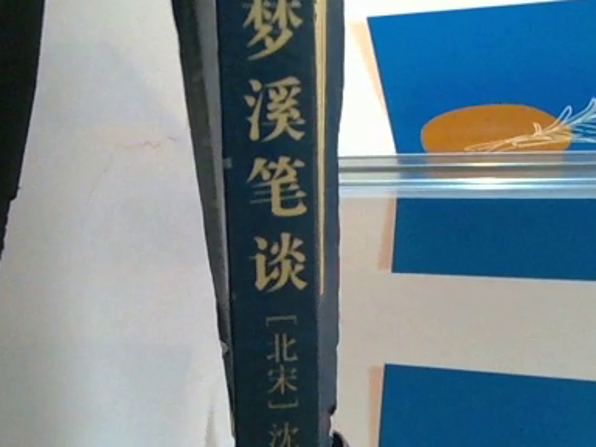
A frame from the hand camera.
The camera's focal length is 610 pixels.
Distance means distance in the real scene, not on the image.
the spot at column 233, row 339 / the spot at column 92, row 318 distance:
326mm
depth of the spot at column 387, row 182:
770mm
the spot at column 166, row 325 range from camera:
453mm
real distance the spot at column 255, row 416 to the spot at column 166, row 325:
408mm
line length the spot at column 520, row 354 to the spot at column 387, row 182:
256mm
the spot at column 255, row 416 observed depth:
60mm
